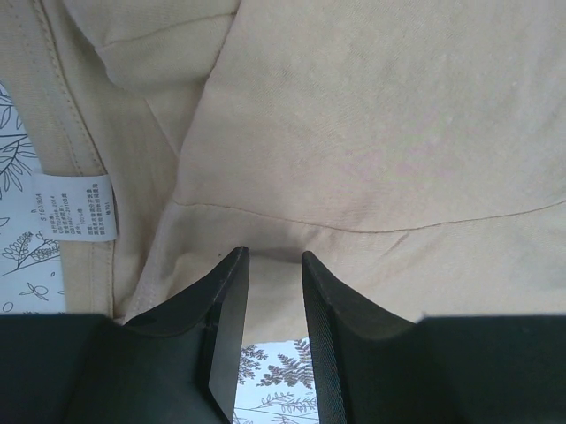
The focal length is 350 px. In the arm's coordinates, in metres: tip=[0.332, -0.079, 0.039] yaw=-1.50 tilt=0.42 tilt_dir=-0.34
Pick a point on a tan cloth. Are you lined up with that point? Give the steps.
Tan cloth: at (382, 136)
Spot straight below the gripper: (269, 246)
Offset right in the picture ≈ 0.045 m
Offset up in the picture ≈ 0.049 m
Picture right, in the arm's axes = (cos(yaw), sin(yaw)) = (cos(-1.50), sin(-1.50)) = (0.071, -0.997)
Picture up, in the arm's axes = (-sin(yaw), cos(yaw)) = (0.997, 0.071)
Move = offset right · picture right + offset up · picture up = 0.045 · (0.071, -0.997) + 0.049 · (0.997, 0.071) = (0.052, -0.041) m
New position = tip + move = (0.332, -0.079) + (0.052, -0.041) = (0.384, -0.120) m
Distance to move = √(0.052² + (-0.041)²) = 0.066 m
Lined up (within 0.02 m)? 0.066 ≥ 0.02, so no
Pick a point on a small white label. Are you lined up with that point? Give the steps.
Small white label: at (75, 205)
Spot straight below the gripper: (269, 246)
Offset right in the picture ≈ -0.082 m
Offset up in the picture ≈ 0.021 m
Picture right, in the arm's axes = (cos(yaw), sin(yaw)) = (cos(-1.50), sin(-1.50)) = (0.071, -0.997)
Picture up, in the arm's axes = (-sin(yaw), cos(yaw)) = (0.997, 0.071)
Move = offset right · picture right + offset up · picture up = -0.082 · (0.071, -0.997) + 0.021 · (0.997, 0.071) = (0.015, 0.083) m
New position = tip + move = (0.332, -0.079) + (0.015, 0.083) = (0.347, 0.004) m
Distance to move = √(0.015² + 0.083²) = 0.084 m
Lined up (within 0.02 m)? 0.084 ≥ 0.02, so no
